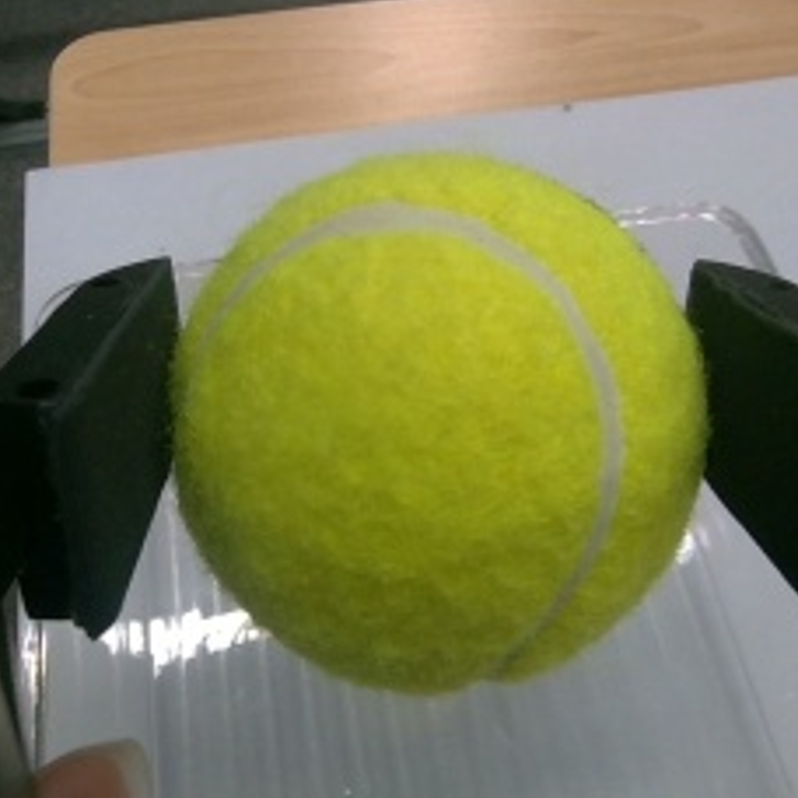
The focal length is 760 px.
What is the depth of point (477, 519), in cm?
8.1
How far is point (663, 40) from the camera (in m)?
0.342
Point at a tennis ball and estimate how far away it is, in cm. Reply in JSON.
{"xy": [439, 386], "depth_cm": 8.0}
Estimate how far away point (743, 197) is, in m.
0.271
